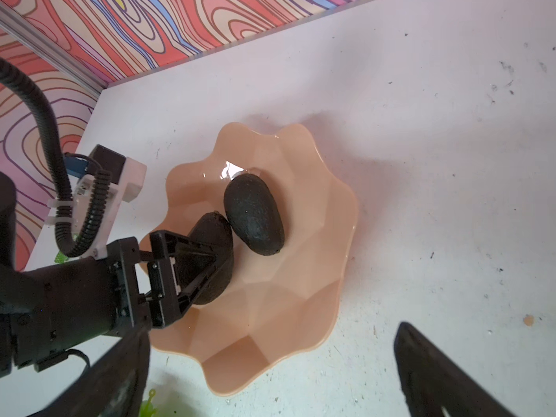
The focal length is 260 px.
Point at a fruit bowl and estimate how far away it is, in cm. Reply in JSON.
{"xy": [271, 318], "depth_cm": 26.6}
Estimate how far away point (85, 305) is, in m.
0.19
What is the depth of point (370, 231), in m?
0.27
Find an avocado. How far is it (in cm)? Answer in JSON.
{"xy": [250, 203], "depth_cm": 28.9}
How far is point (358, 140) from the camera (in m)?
0.32
